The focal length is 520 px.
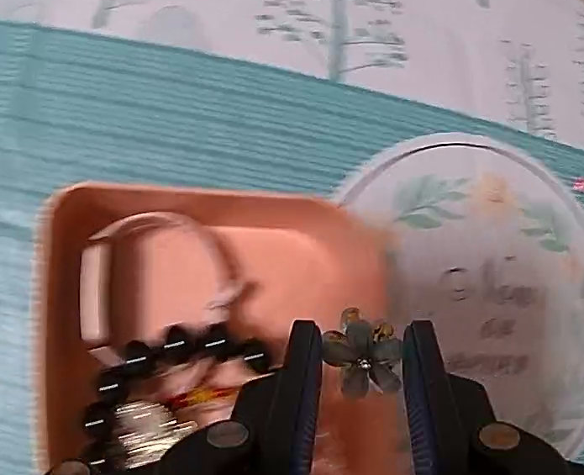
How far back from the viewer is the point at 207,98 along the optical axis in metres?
0.242

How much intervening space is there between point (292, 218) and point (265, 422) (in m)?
0.132

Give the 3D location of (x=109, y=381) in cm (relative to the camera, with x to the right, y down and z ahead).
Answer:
(-6.9, 5.3, 18.0)

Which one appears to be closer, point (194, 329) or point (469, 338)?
point (194, 329)

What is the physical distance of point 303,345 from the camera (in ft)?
0.368

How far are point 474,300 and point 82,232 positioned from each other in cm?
18.8

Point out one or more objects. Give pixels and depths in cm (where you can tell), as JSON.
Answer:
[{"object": "pale bangle", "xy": [155, 260]}, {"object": "small grey-blue flower brooch", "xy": [363, 358], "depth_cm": 12.9}, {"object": "pink tray", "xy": [314, 255], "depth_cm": 23.5}, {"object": "black bead bracelet", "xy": [158, 361]}]

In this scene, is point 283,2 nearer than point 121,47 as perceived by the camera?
No

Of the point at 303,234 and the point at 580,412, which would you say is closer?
the point at 303,234

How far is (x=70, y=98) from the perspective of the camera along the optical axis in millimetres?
226

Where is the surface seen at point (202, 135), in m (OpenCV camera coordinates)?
(-0.043, -0.047, 0.238)

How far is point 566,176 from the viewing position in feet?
0.945

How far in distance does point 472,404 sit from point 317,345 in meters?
0.039

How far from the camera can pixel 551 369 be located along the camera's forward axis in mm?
255

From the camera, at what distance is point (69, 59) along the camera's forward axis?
229 mm

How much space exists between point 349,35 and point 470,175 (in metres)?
0.102

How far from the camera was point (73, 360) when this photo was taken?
181mm

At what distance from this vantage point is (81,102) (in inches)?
8.92
